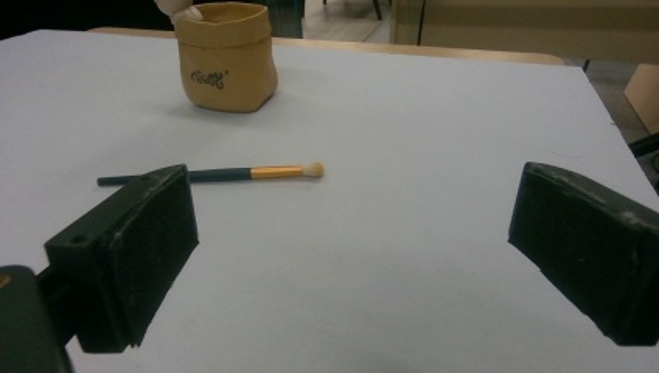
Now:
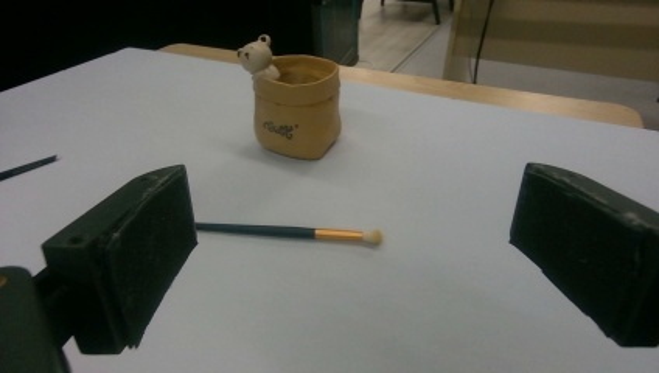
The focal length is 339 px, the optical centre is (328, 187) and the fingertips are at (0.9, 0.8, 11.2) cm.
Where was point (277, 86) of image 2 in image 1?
[200, 26]
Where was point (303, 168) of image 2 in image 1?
[239, 120]
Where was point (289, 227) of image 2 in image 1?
[223, 169]
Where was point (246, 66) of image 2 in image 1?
[164, 6]
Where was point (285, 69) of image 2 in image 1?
[209, 17]
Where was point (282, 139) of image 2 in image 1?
[212, 90]
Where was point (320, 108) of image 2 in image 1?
[251, 50]
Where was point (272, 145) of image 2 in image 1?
[203, 99]
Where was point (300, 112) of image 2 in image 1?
[229, 55]
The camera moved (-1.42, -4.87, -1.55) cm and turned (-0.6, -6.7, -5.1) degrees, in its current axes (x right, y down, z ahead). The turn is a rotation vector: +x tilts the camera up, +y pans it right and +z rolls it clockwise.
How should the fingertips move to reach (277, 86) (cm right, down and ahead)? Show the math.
Same point in image 1: (200, 26)
Lens distortion: small
Without the rotation = (200, 26) rotated by (0.6, 6.7, 5.1) degrees = (257, 18)
Shift in y = 18 - 86 = -68 px
Pixels from centre = 18 - 187 = -169 px
Depth = (focal length * move down - pixels from centre * move ahead) / shift = (339 * (-4.87) - (-169) * (-1.55)) / (-68) = (-1650.93 - 261.95) / (-68) = -1912.88 / (-68) = 28.1 cm
Right of the camera = (x - centre x) * depth / focal length = (277 - 328) * 28.1 / 339 = -4.2 cm
Down from the camera = (y - centre y) * depth / focal length = (86 - 187) * 28.1 / 339 = -8.4 cm
Offset = (right, down, depth) - fingertips = (-4.2, -8.4, 28.1) - (0.9, 0.8, 11.2) = (-5.1, -9.2, 16.9) cm
Is that point where the fingertips would close? no
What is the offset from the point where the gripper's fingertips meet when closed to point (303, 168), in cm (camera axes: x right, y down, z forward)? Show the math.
Same point in image 1: (239, 120)
Lens distortion: small
Without the rotation = (239, 120) rotated by (0.6, 6.7, 5.1) degrees = (286, 112)
Shift in y = 112 - 168 = -56 px
Pixels from centre = 112 - 187 = -75 px
Depth = (focal length * move down - pixels from centre * move ahead) / shift = (339 * (-4.87) - (-75) * (-1.55)) / (-56) = (-1650.93 - 116.25) / (-56) = -1767.18 / (-56) = 31.6 cm
Right of the camera = (x - centre x) * depth / focal length = (303 - 328) * 31.6 / 339 = -2.3 cm
Down from the camera = (y - centre y) * depth / focal length = (168 - 187) * 31.6 / 339 = -1.8 cm
Offset = (right, down, depth) - fingertips = (-2.3, -1.8, 31.6) - (0.9, 0.8, 11.2) = (-3.2, -2.6, 20.4) cm
Is that point where the fingertips would close? no
